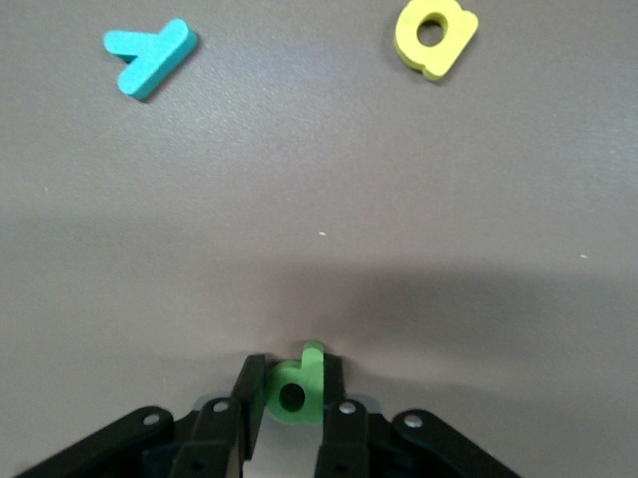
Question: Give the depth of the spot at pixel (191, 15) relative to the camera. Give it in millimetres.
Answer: 147 millimetres

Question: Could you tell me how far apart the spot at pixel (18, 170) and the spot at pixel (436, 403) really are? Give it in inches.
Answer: 7.8 inches

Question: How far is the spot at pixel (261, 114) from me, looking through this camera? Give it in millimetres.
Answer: 150 millimetres

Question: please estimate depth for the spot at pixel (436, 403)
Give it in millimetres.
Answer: 159 millimetres

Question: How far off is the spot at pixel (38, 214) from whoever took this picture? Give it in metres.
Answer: 0.160 metres

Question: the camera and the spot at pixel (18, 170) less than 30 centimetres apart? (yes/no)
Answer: yes

